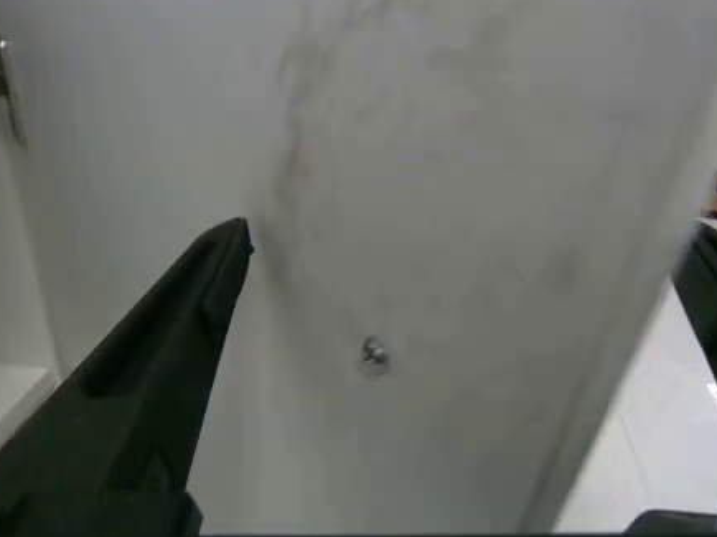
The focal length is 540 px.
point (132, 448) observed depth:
7 cm.
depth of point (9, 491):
7 cm.
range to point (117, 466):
7 cm.
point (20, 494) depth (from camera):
7 cm.
